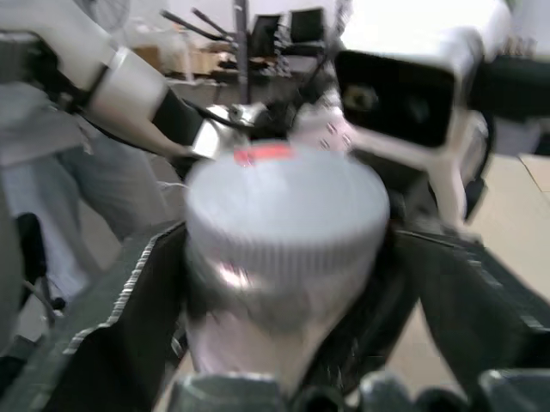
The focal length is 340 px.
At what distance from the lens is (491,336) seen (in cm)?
6.4

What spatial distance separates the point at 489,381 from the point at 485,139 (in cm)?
16.0

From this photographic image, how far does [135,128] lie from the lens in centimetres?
28.4

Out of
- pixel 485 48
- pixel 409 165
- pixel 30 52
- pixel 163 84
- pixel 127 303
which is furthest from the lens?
pixel 163 84

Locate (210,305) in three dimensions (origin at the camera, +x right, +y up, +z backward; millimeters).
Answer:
(-14, -24, -82)

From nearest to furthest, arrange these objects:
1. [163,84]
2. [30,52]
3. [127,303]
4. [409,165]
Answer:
[127,303]
[409,165]
[30,52]
[163,84]

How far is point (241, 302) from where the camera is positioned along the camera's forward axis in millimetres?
77

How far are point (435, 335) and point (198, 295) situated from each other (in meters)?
0.058

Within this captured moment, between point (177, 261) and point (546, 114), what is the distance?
4.16 inches

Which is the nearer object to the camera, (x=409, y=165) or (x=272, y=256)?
(x=272, y=256)

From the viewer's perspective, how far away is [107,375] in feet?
0.201

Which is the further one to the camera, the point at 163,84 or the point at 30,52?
the point at 163,84

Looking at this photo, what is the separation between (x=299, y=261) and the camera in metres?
0.072

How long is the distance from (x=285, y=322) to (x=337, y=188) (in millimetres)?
37

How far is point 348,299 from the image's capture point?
0.275ft

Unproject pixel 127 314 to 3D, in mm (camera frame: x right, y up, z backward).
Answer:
(-25, -20, -61)

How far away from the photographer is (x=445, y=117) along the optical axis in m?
0.104

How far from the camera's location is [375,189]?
95 millimetres

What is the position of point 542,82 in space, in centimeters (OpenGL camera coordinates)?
(7.5, 3.3, -9.2)

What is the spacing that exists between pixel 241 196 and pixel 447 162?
0.081 m

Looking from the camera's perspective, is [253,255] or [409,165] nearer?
[253,255]

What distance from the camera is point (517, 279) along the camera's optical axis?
0.066 m

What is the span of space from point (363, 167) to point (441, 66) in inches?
1.38
